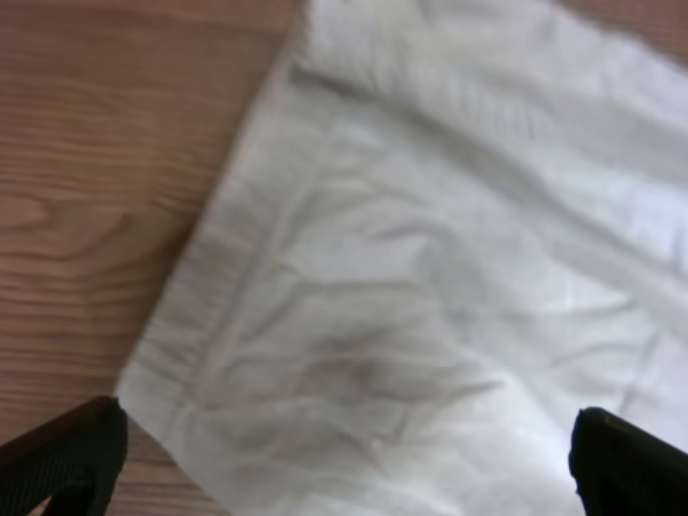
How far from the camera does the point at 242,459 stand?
0.771 ft

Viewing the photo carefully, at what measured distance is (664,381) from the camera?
9.17 inches

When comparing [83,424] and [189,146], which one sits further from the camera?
[189,146]

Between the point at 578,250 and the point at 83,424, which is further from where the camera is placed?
the point at 578,250

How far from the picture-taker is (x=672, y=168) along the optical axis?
221 millimetres

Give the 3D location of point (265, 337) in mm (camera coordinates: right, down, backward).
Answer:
(-38, 39, -228)

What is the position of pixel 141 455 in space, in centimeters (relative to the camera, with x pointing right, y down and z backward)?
(-10.2, 9.9, -23.4)

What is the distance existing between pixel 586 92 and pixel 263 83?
152 mm

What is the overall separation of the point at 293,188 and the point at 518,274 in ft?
0.38

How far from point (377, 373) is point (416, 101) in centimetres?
13.2

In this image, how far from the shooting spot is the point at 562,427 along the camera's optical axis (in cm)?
23.5

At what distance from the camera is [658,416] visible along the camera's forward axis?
9.26 inches

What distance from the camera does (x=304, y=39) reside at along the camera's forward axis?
0.21 meters

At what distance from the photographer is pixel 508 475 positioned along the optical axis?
0.24m

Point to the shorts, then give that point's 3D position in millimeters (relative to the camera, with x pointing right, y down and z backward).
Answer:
(466, 273), at (60, 7, -226)

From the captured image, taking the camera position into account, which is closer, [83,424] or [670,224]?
[83,424]

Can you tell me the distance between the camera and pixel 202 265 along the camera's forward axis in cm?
22.4

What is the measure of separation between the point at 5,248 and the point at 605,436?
25.3 cm
